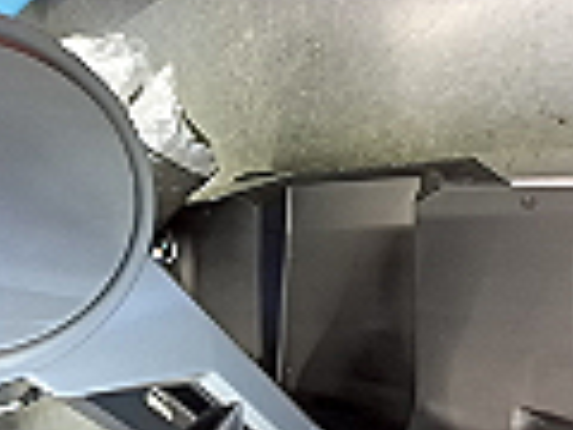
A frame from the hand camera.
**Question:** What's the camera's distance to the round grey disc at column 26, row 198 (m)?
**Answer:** 0.186 m

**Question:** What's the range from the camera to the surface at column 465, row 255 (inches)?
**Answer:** 13.1 in

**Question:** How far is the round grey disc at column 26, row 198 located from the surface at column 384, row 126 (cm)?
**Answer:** 55.8 cm

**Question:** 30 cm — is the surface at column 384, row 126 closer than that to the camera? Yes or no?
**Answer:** no

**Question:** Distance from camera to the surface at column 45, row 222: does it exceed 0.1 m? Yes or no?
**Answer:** yes

